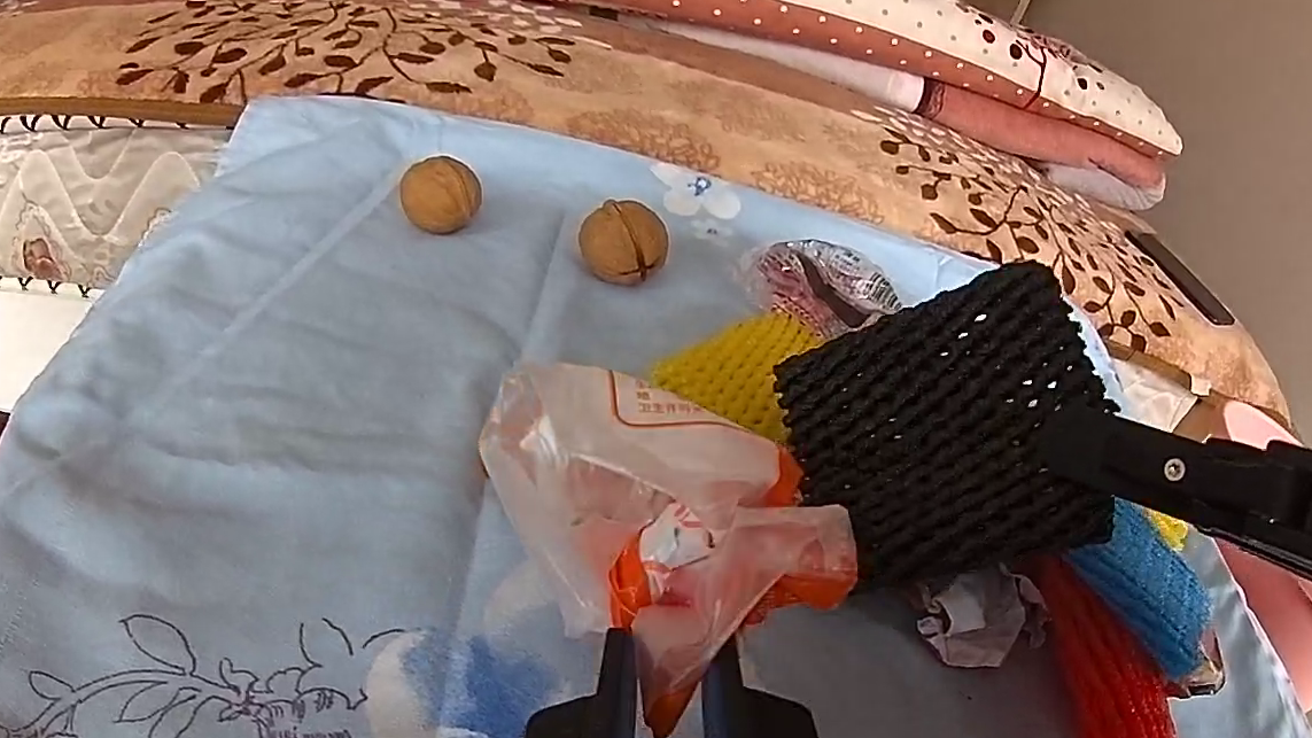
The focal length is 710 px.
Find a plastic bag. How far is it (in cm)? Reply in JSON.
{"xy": [661, 519], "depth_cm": 12.3}
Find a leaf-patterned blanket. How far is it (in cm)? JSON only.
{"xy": [189, 53], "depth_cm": 35.6}
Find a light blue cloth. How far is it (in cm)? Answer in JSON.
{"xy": [240, 591], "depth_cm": 14.8}
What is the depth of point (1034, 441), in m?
0.167
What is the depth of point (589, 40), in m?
0.500
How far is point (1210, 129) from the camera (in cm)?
130.5
